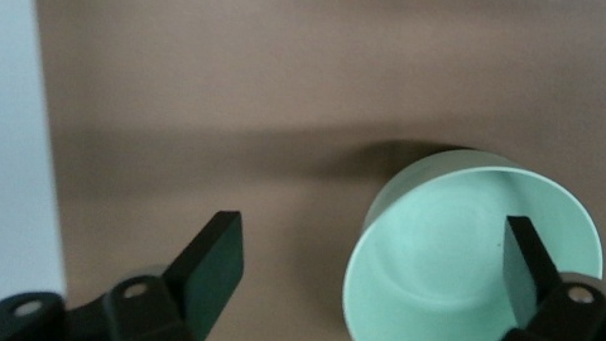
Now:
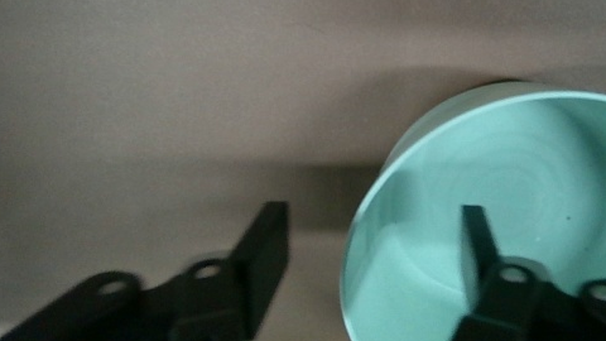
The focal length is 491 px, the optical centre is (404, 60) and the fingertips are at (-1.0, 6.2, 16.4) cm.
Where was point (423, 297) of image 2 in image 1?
[396, 302]
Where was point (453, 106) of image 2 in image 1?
[425, 169]
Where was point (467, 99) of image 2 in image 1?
[436, 163]
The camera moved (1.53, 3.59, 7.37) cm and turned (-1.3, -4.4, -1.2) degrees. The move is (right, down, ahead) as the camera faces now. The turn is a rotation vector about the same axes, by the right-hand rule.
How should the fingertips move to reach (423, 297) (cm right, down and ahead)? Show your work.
Match in image 1: (396, 302)
Lens distortion: small
Corrected for the turn = (396, 302) rotated by (1.3, 4.4, 1.2) degrees = (429, 289)
Disparity in y = 289 - 297 = -8 px, too small to triangulate
Depth ≈ 18.6 cm
Right of the camera = (x - centre x) * depth / focal length = (423 - 404) * 18.6 / 491 = 0.7 cm
Down from the camera = (y - centre y) * depth / focal length = (297 - 60) * 18.6 / 491 = 9.0 cm
From the fingertips = (right, down, depth) - fingertips = (0.7, 9.0, 18.6) - (-1.0, 6.2, 16.4) = (1.7, 2.8, 2.2) cm
Between the fingers? no
